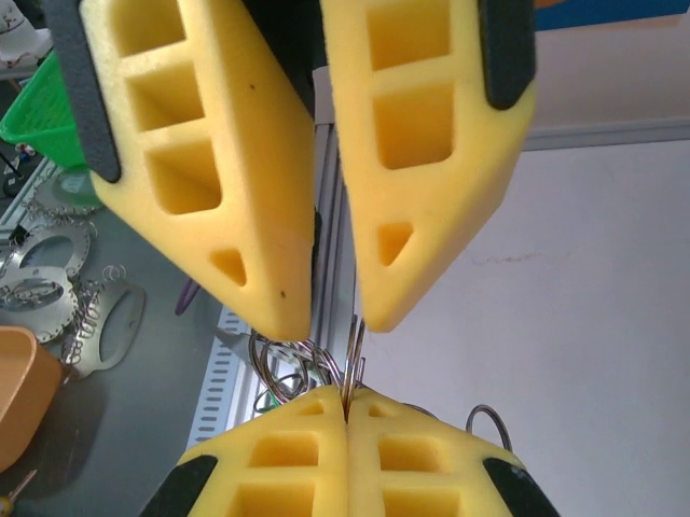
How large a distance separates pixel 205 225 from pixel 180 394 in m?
0.487

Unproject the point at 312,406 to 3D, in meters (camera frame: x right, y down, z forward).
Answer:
(-0.006, 0.029, 0.082)

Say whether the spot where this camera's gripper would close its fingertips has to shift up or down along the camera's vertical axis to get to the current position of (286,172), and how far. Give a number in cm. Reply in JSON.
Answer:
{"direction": "up", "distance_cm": 4.9}

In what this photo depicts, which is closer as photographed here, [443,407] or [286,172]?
[286,172]

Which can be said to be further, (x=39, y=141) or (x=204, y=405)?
(x=39, y=141)

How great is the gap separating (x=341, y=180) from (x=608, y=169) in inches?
15.08

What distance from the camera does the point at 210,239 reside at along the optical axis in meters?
0.063

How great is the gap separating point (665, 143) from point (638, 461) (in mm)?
457

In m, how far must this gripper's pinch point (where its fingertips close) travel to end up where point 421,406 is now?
0.375

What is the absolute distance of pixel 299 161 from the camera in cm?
8.9

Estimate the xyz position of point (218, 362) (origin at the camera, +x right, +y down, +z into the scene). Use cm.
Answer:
(-14.9, 12.4, 50.6)

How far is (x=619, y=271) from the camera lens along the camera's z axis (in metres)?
0.496

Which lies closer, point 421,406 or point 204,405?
point 421,406

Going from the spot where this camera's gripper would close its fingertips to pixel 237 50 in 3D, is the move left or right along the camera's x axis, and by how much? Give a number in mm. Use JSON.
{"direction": "left", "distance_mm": 17}

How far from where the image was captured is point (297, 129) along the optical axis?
0.301ft

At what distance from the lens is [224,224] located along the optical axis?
0.202 feet

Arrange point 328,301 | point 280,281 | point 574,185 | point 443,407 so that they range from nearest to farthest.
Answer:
1. point 280,281
2. point 443,407
3. point 328,301
4. point 574,185

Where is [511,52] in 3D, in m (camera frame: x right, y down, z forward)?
(0.021, -0.025, 0.051)

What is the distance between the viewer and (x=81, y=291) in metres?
0.594

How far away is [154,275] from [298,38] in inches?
22.22

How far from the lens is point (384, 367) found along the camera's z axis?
0.471 meters

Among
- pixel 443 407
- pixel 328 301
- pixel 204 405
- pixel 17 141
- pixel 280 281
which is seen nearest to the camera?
pixel 280 281

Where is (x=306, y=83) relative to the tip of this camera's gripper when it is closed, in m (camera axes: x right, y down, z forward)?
(-0.011, -0.078, 0.014)

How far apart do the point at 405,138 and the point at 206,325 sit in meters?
0.521

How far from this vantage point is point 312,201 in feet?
0.309

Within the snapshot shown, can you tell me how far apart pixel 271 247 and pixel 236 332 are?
48.5 centimetres

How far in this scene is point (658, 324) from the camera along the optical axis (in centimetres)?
45.2
